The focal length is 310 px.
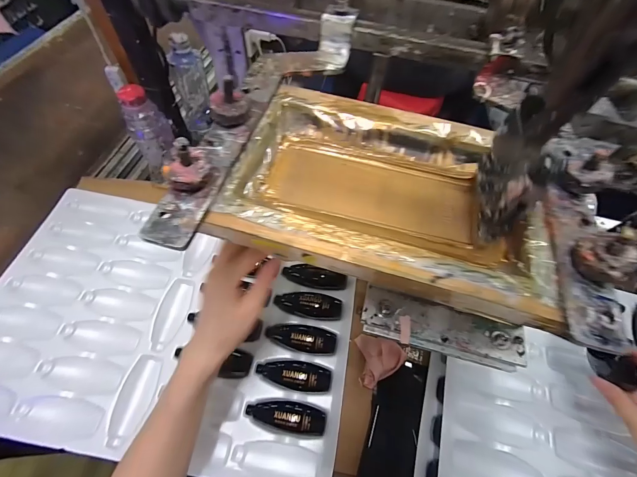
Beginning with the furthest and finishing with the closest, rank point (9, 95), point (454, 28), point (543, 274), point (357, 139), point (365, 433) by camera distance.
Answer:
1. point (9, 95)
2. point (365, 433)
3. point (454, 28)
4. point (357, 139)
5. point (543, 274)

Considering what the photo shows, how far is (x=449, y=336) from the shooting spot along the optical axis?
26.2 centimetres

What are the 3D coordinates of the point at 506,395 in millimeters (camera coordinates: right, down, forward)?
(242, 203, 395)

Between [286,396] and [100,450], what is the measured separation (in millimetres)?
234

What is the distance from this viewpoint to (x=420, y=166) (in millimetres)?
268

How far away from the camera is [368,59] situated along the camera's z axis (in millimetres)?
1259

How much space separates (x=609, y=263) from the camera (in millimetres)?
178

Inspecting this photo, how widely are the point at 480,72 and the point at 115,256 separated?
570mm

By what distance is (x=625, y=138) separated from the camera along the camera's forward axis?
1.149 ft

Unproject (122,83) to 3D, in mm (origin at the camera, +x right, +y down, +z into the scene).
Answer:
(-310, -245, 483)

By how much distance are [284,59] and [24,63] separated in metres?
1.065

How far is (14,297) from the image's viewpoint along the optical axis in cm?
46.5

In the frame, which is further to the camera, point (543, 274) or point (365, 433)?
point (365, 433)

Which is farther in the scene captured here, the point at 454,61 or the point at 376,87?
the point at 376,87

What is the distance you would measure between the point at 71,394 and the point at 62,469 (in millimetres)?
422

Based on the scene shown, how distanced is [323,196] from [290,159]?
49 mm

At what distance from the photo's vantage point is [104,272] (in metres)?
0.494

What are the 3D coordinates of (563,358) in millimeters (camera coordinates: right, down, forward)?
(341, 166, 425)

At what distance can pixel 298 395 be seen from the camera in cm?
41.7

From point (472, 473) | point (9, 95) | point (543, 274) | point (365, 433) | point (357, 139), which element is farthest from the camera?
point (9, 95)

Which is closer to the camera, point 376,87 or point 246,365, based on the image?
point 376,87

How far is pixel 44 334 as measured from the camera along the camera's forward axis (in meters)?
0.434

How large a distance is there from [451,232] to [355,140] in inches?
4.51
